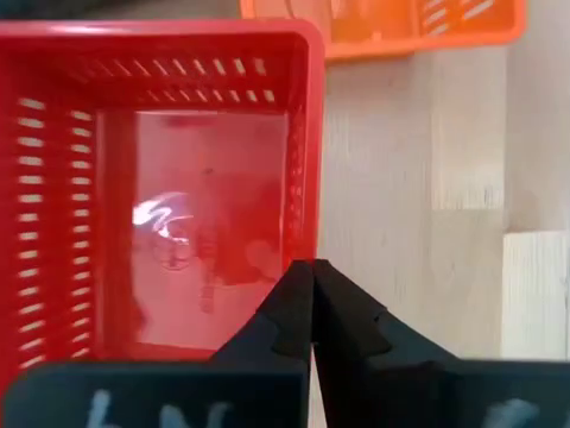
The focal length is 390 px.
Going straight from the surface at 216,323 to the basket seen at 132,203 covers 7 cm.
Weighing the surface at 401,391 against the basket seen at 132,203 for camera distance, the nearer is the surface at 401,391.
The estimated depth of the surface at 208,156 from the camera is 17 cm.
